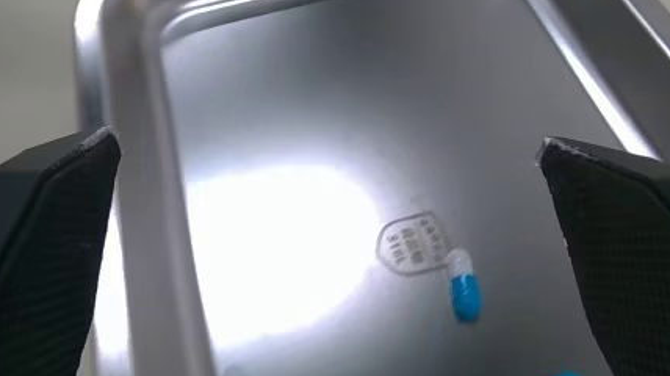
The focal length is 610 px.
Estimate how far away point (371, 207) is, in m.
0.214
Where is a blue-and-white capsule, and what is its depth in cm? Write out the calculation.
Position in the image: (464, 285)
Edges: (459, 250), (469, 321)
Apparent span = sqrt((469 - 459)^2 + (321 - 250)^2) = 72 px
Real span ≈ 2.3 cm
Distance = focal length * real span / apparent span = 610 * 2.3 / 72 = 19.5 cm
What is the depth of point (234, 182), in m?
0.223
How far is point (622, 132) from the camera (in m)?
0.221
